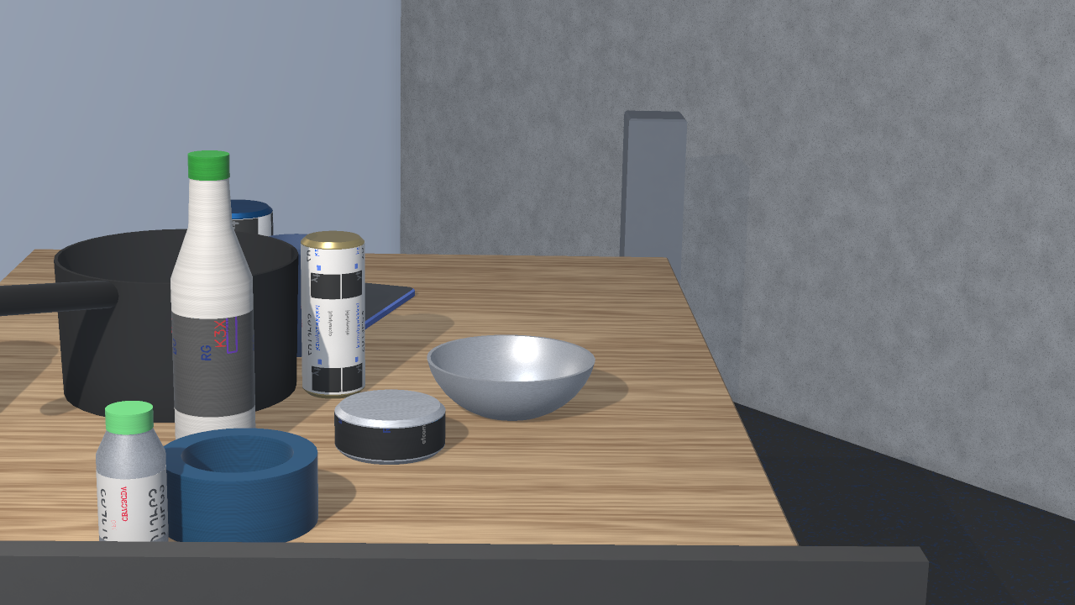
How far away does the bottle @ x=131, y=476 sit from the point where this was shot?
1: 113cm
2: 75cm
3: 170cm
1
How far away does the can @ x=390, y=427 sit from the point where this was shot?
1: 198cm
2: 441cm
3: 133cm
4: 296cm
3
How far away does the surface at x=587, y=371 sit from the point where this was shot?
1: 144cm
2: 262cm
1
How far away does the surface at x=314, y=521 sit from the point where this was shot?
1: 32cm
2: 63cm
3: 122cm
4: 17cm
3
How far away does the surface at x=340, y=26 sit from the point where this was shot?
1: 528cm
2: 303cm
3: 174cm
1
